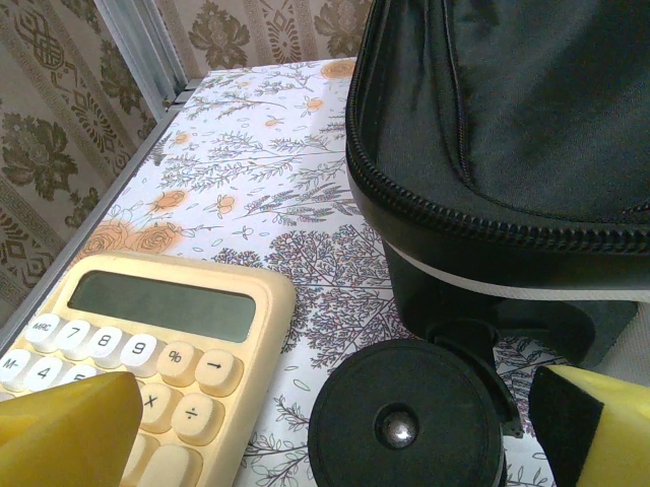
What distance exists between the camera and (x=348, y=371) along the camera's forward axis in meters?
0.131

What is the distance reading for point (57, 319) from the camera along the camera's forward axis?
188mm

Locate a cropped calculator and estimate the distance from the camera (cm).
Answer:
(143, 345), 17.0 cm

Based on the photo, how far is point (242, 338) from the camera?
6.76 inches

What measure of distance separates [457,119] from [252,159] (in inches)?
6.99

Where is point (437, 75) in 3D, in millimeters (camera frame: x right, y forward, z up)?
(49, 177, 76)

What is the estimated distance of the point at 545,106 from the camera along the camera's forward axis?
0.548 feet

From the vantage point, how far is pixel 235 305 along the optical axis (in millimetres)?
181

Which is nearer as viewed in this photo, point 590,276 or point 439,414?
point 590,276

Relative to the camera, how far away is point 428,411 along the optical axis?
0.377ft

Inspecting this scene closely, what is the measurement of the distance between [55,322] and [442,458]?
18.2cm

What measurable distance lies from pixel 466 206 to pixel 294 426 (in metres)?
0.116

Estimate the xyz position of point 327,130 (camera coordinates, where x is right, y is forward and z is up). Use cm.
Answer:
(-0.1, 31.1, 9.0)

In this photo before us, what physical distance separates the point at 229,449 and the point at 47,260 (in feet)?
0.900

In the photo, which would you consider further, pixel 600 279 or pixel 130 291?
pixel 130 291

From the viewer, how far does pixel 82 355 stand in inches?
6.82

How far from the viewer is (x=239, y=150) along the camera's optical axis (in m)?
0.311
